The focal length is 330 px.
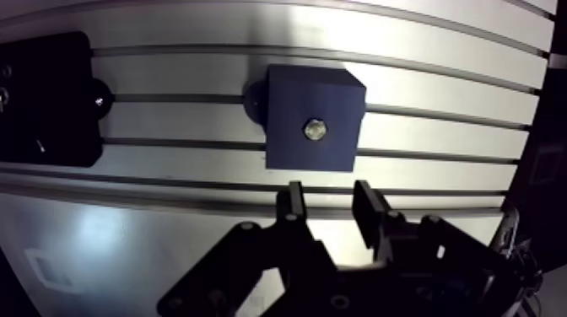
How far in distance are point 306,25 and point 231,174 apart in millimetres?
173

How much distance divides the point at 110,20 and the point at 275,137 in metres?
0.202

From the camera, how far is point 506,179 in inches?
14.05

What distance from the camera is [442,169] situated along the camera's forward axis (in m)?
0.348

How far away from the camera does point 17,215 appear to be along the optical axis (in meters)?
0.367

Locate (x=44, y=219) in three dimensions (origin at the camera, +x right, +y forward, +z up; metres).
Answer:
(-0.319, 0.368, -0.081)

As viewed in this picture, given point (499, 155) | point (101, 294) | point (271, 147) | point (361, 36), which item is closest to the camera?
point (271, 147)

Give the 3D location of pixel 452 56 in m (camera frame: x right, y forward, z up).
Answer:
(0.188, 0.286, 0.109)

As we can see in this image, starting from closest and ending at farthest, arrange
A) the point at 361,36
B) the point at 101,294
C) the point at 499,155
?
the point at 361,36
the point at 499,155
the point at 101,294

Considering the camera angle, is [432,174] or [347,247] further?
[347,247]

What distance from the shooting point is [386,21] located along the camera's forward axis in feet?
0.894

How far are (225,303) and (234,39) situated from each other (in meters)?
0.244

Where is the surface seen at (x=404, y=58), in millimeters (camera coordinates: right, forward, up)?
(131, 288, 102)

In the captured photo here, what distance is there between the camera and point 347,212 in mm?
370

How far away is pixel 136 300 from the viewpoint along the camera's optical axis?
1.444ft

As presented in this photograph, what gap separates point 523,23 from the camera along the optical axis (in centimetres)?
26.0

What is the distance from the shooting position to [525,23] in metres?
0.260

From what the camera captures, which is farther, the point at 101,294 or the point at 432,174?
the point at 101,294

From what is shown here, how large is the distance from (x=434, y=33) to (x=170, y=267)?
1.381 feet

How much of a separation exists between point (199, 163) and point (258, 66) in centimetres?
12.2

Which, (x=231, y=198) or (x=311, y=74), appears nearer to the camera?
(x=311, y=74)

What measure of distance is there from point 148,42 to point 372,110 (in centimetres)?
23.4

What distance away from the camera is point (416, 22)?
10.68 inches
